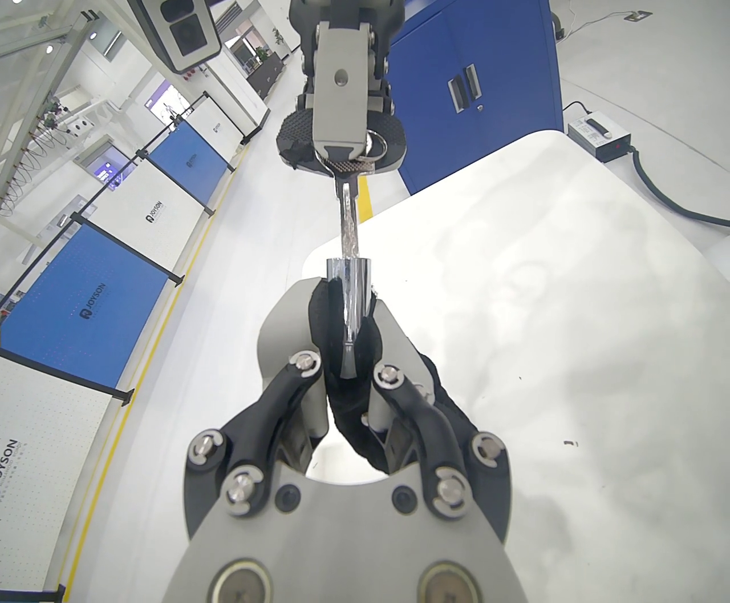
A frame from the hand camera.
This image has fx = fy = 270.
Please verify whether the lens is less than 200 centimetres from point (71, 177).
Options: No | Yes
No
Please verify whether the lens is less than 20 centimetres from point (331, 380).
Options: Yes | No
Yes
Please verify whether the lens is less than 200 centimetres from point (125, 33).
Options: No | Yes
No
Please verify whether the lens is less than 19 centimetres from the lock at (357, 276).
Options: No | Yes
Yes
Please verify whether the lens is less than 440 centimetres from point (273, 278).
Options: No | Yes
Yes
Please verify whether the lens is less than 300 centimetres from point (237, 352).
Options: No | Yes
Yes
